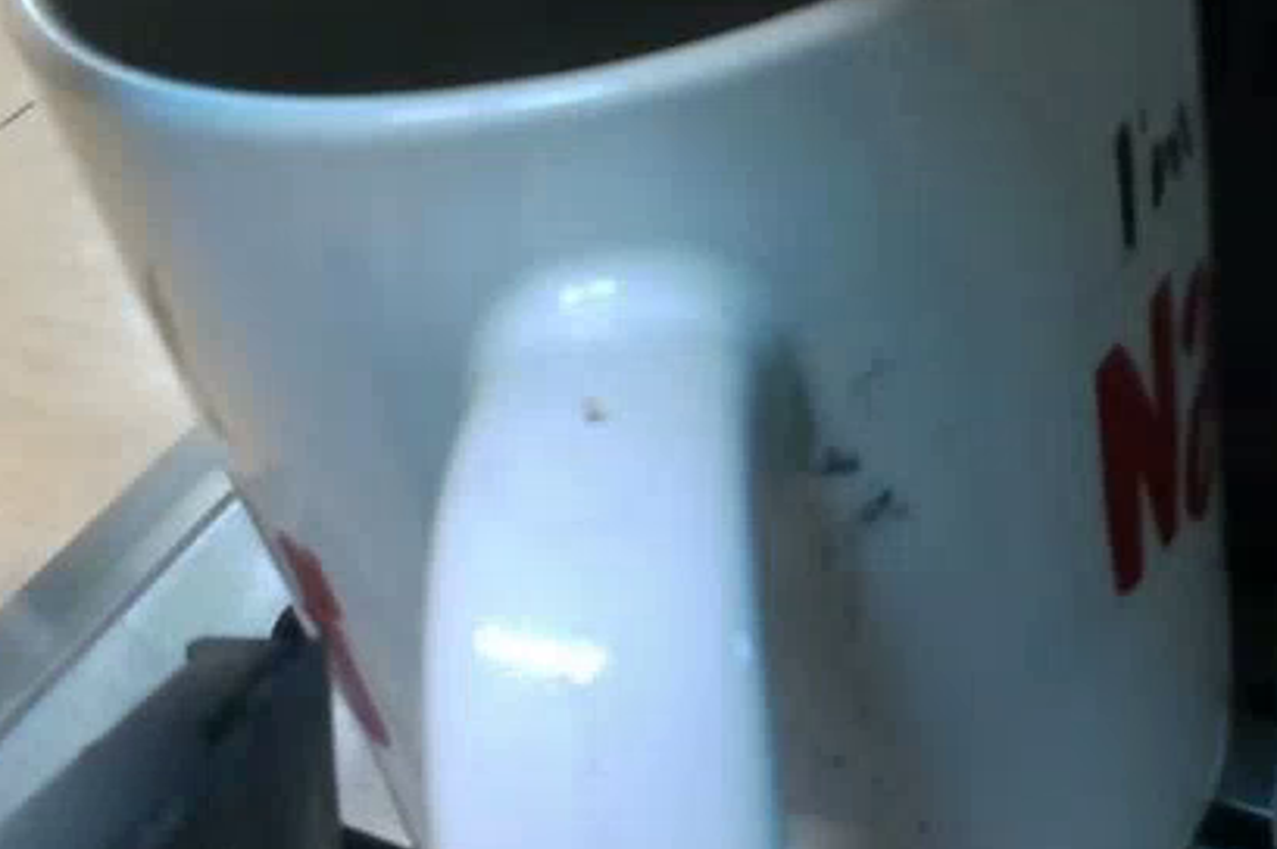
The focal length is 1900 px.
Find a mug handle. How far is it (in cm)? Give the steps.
Pixel: (607, 831)
Opposite edges: (424, 641), (758, 637)
Span in pixels = √((758 - 424)² + (641 - 637)²) = 334 px
Actual span ≈ 1.6 cm
Distance = focal length × actual span / span in pixels = 1900 × 1.6 / 334 = 9.1 cm
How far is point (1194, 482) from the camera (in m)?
0.149
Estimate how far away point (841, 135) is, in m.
0.107
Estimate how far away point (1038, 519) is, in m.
0.131
